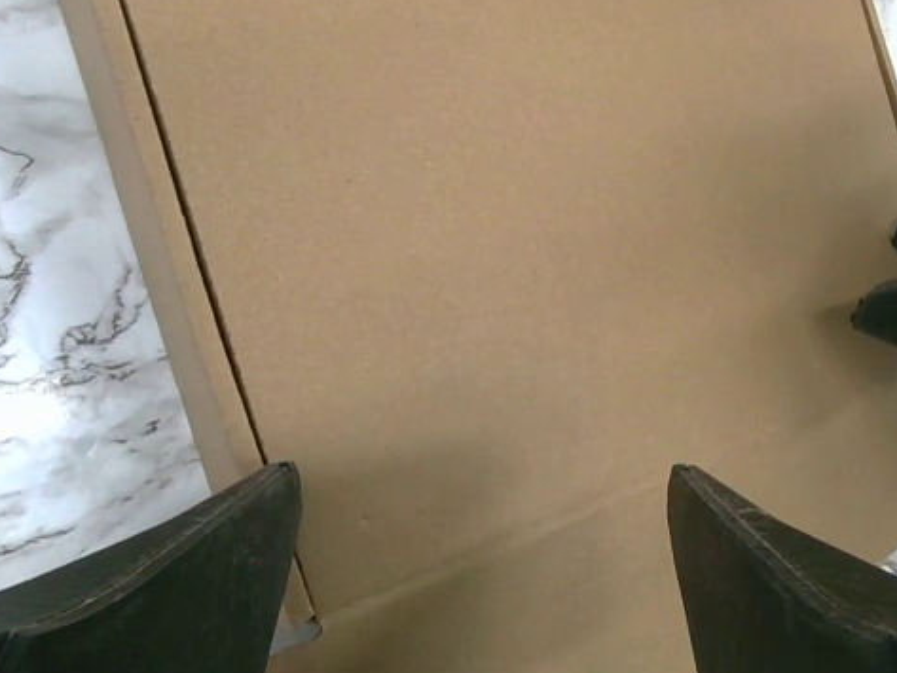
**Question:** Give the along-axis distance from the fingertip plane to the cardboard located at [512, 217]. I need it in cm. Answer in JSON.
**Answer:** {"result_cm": 7.2}

